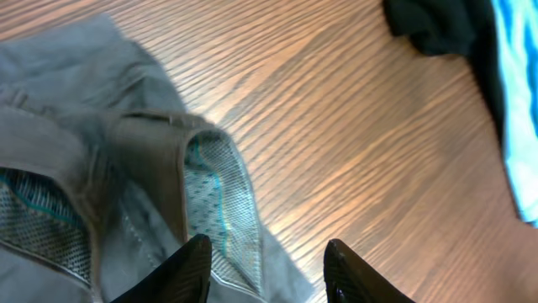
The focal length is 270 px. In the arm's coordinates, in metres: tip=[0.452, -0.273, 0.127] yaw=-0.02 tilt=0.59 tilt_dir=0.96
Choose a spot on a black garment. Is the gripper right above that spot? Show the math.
Black garment: pixel (447, 25)
Where the gripper would land: (210, 197)
Error right in the picture ≈ 0.243 m
Error up in the picture ≈ 0.175 m
Picture right, in the arm's axes = (cos(yaw), sin(yaw)) = (cos(-0.02), sin(-0.02)) = (1.000, -0.020)
Picture up, in the arm's axes = (-sin(yaw), cos(yaw)) = (0.020, 1.000)
Move = error right · picture right + error up · picture up = 0.243 · (1.000, -0.020) + 0.175 · (0.020, 1.000) = (0.246, 0.170) m
New position = tip + move = (0.452, -0.273) + (0.246, 0.170) = (0.698, -0.103) m
Length of the move = √(0.246² + 0.170²) = 0.299 m
Lined up (within 0.02 m)? 0.299 ≥ 0.02, so no
